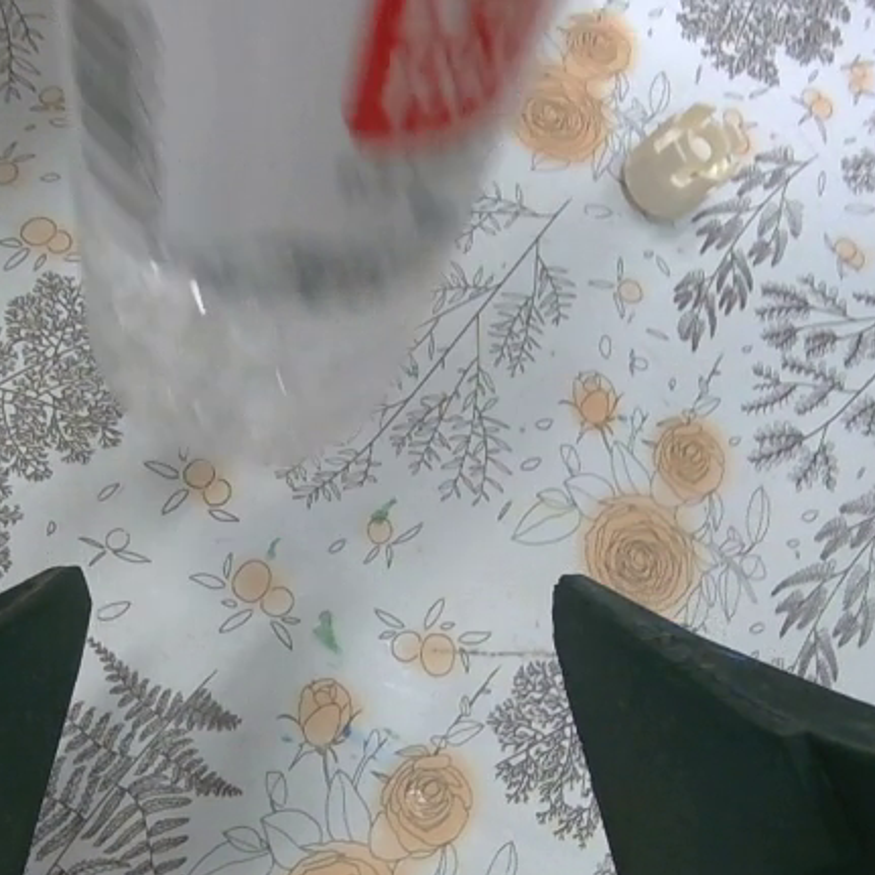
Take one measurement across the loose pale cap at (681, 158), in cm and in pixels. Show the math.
True size ≈ 2.9 cm
Edges: (655, 130), (710, 190)
Apparent size = √((710 - 655)² + (190 - 130)²) = 81 px
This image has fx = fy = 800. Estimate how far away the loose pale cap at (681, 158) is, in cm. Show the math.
Distance = focal length · true size / apparent size = 800 · 2.9 / 81 = 28.6 cm
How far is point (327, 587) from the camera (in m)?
0.243
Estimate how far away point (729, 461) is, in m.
0.278
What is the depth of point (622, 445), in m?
0.272
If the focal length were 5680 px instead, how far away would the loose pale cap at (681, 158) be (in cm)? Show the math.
Distance = focal length · true size / apparent size = 5680 · 2.9 / 81 = 203.4 cm
